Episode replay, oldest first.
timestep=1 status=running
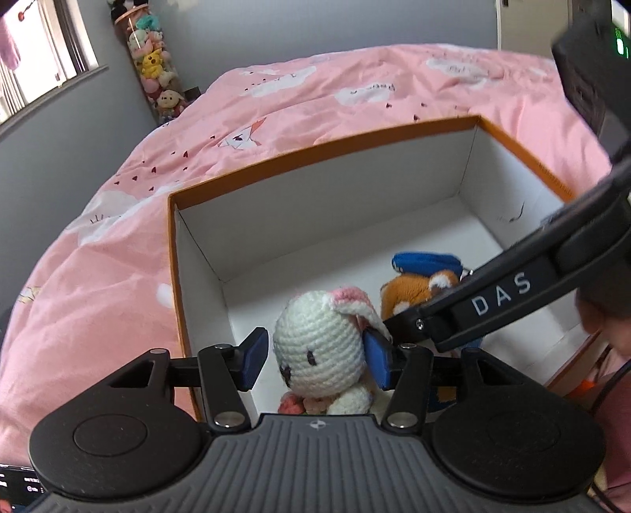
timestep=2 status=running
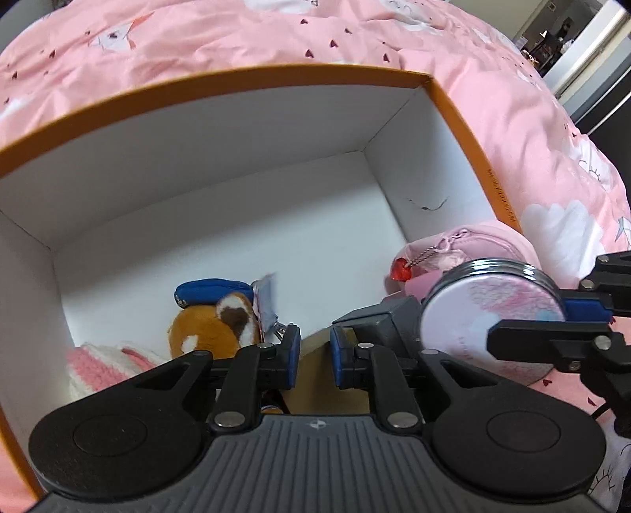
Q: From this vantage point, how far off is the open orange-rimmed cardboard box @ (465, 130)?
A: 177 millimeters
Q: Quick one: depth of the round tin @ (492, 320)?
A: 98 millimeters
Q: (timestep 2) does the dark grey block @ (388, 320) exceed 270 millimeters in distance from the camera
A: no
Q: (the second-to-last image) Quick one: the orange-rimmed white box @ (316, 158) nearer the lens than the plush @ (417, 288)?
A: no
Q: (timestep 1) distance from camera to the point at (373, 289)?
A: 263 millimeters
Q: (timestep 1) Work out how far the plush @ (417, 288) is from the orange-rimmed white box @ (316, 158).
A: 122 millimeters
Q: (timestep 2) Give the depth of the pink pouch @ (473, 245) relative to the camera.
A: 177 millimeters
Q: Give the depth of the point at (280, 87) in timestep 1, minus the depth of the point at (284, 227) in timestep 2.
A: 431 millimeters
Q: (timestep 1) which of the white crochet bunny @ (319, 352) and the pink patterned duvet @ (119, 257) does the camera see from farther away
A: the pink patterned duvet
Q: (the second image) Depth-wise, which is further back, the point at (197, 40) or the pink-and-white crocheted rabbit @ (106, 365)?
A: the point at (197, 40)
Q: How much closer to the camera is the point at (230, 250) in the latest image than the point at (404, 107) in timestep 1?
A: 210 millimeters
